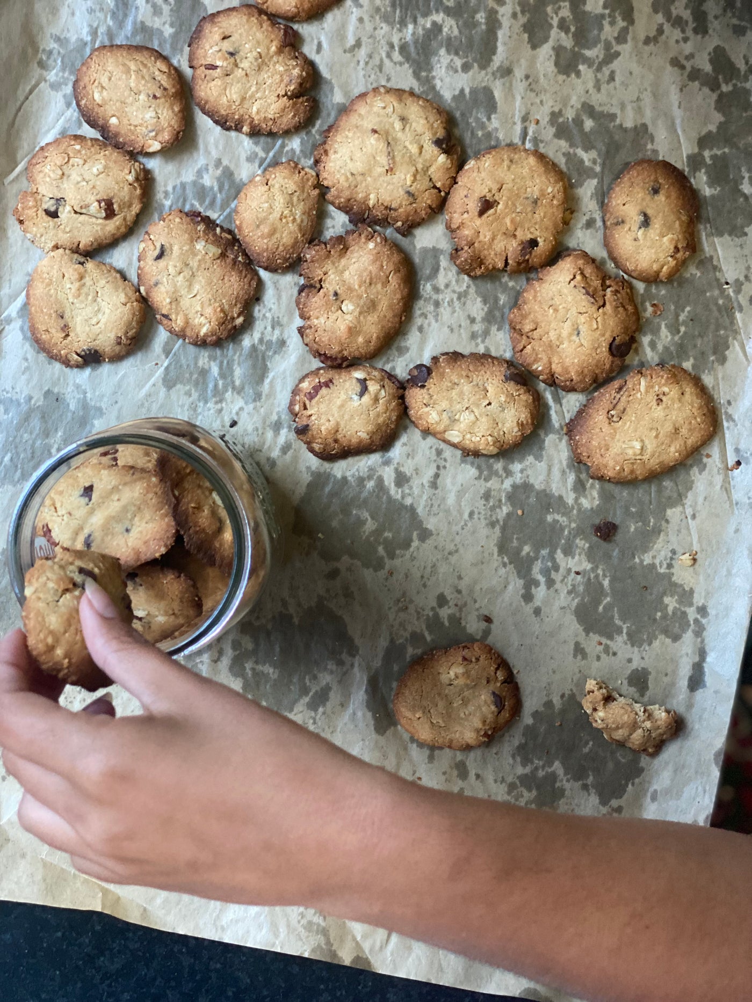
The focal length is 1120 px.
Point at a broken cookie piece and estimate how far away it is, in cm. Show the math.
Pixel: (629, 718)
Edges: (585, 697), (670, 738)
Size in pixels = sqrt((670 - 585)^2 + (738 - 697)^2) = 94 px
Actual size: about 4.2 cm
Distance = focal length * actual size / size in pixels = 1120 * 4.2 / 94 = 50.0 cm
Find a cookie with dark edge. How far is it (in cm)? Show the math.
Pixel: (388, 158)
Edges: (347, 216), (432, 101)
Size in pixels = sqrt((432 - 347)^2 + (216 - 101)^2) = 143 px
Actual size: about 6.5 cm
Distance = focal length * actual size / size in pixels = 1120 * 6.5 / 143 = 50.9 cm
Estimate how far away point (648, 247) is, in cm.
50.5
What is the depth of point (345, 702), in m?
0.519
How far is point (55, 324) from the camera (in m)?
0.519
